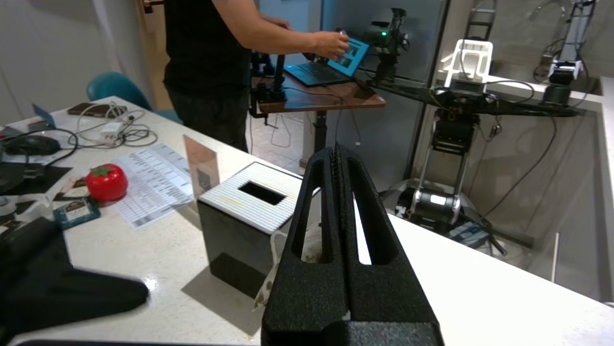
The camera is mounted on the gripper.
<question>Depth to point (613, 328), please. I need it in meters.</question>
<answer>Point (613, 328) sits about 0.494 meters away.</answer>
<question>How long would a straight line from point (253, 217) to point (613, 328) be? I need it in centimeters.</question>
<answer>They're about 55.5 centimeters apart.</answer>
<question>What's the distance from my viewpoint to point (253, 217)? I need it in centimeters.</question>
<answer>Estimated at 45.0 centimeters.</answer>
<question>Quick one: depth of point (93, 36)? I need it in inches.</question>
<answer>Depth: 82.1 inches.</answer>
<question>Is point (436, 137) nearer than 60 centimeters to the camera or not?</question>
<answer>No.</answer>
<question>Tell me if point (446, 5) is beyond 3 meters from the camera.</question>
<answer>No.</answer>
